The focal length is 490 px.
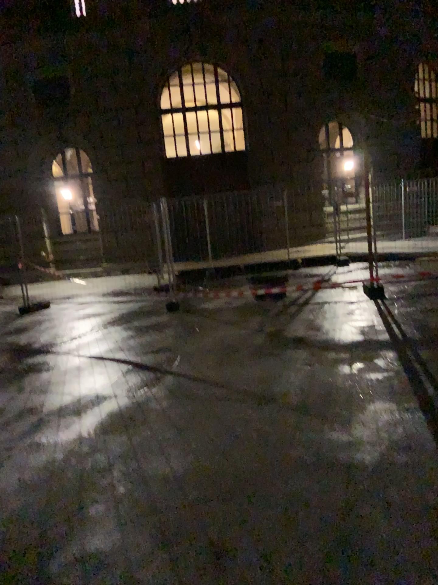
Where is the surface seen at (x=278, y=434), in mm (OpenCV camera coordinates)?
(411, 1007, 3314)

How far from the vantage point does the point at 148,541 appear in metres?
2.24

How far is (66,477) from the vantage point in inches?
117

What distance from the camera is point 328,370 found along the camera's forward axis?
463 cm

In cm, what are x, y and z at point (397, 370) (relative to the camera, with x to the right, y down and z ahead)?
(163, 77, 444)

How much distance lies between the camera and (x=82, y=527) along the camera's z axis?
7.93ft

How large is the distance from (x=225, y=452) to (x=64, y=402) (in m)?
1.89

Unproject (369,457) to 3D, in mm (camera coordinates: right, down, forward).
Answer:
(892, 1005, 2863)

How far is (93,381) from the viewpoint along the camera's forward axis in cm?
483

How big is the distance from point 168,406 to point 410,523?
2184 millimetres

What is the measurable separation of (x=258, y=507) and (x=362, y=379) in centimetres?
216

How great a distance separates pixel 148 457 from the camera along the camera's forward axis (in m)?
3.13

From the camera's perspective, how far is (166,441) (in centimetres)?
335

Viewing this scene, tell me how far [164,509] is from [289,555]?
727 millimetres

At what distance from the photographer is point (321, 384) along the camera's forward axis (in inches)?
168

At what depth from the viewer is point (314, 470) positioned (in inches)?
109
